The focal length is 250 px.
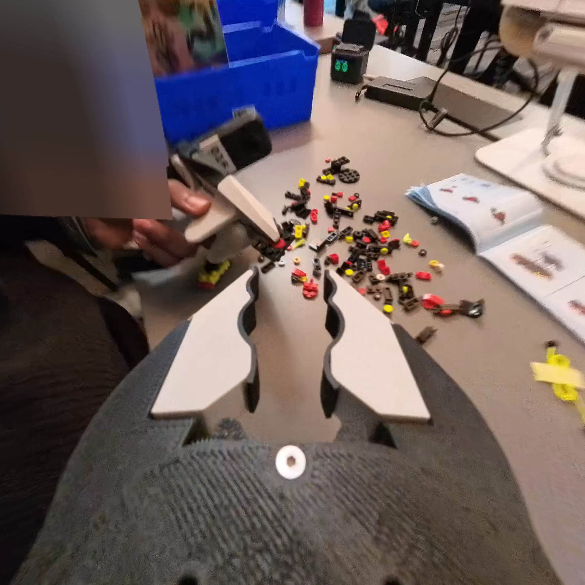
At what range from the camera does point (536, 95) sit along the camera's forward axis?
176.3cm

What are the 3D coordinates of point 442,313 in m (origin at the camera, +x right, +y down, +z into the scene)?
(0.146, 0.021, 0.239)

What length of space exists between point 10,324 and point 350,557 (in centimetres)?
25.6

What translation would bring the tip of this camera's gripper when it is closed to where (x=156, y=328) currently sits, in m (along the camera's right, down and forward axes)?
(-0.140, 0.052, 0.100)

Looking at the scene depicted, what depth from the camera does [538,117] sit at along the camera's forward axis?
0.444m

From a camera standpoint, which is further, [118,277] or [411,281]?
[118,277]

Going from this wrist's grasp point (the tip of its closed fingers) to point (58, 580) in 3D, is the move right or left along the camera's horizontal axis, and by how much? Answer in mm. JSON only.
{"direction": "left", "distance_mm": 35}

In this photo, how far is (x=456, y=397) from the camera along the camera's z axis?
6.7 cm

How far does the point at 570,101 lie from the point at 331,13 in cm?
258.1

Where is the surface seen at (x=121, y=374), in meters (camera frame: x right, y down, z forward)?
(-0.136, 0.066, 0.196)

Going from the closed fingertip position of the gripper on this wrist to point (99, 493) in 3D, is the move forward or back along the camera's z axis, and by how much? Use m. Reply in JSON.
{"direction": "back", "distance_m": 0.104}

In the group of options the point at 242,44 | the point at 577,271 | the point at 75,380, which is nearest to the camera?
the point at 75,380

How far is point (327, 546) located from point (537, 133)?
62.5 centimetres

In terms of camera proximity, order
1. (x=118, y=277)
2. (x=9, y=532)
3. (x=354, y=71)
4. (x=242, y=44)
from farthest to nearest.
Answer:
(x=118, y=277) > (x=354, y=71) > (x=242, y=44) > (x=9, y=532)

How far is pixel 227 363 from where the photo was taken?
7.6 cm

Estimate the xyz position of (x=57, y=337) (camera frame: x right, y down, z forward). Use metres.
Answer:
(-0.176, 0.034, 0.183)

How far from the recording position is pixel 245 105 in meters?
0.419

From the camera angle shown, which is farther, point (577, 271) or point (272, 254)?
point (577, 271)

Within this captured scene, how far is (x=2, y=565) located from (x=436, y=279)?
1.189 feet

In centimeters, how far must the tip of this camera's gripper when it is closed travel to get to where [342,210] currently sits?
20.9

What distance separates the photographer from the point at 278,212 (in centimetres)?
34.1

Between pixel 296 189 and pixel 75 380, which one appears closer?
pixel 75 380

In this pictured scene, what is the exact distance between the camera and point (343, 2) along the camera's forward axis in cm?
239.5

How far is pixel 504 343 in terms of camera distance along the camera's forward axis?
0.224 m

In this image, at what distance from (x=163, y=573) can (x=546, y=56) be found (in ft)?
1.577

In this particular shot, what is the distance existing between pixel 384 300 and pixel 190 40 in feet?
1.675

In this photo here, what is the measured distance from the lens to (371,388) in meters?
0.069
